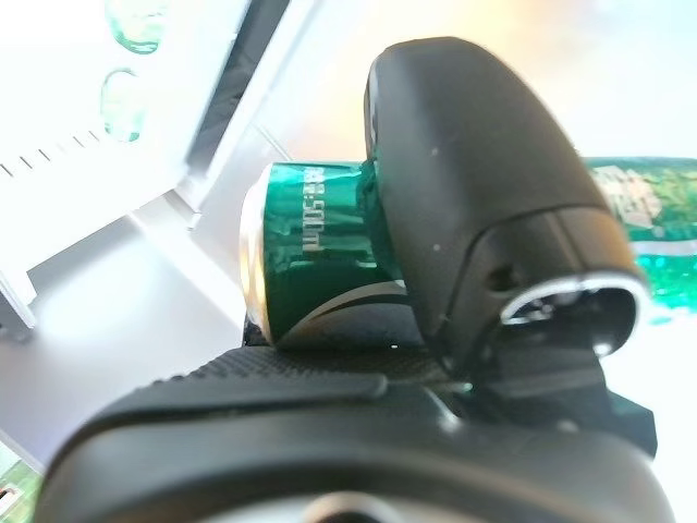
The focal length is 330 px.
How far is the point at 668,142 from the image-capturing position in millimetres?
245

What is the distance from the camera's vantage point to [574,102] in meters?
0.26

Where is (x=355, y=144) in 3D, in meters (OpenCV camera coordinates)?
(0.012, -0.130, 0.385)

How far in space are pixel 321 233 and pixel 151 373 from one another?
2.266ft

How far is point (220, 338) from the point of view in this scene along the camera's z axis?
72.4 centimetres

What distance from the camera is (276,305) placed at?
0.09 meters

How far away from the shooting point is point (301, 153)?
1.417ft

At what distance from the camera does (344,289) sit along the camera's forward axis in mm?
86

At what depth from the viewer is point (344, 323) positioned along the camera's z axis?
3.47 inches

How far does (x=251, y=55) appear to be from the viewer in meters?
0.43

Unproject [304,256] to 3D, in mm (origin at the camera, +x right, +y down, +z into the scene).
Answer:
(-11, 0, 86)

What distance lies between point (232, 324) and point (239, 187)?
1.136 feet
